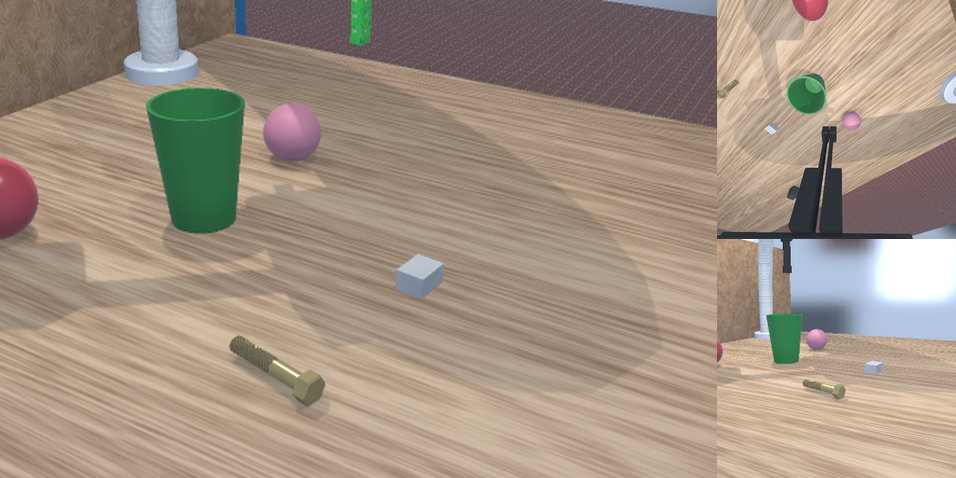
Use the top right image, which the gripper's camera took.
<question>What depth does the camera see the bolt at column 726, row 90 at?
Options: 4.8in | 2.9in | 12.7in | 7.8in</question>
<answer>12.7in</answer>
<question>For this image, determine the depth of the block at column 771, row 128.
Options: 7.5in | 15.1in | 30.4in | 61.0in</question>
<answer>15.1in</answer>
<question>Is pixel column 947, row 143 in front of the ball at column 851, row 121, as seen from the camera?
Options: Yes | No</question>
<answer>No</answer>
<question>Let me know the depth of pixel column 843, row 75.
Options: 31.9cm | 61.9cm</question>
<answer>31.9cm</answer>
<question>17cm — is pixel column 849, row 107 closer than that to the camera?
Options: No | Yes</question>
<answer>No</answer>
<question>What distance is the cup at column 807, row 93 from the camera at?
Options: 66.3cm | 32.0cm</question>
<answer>32.0cm</answer>
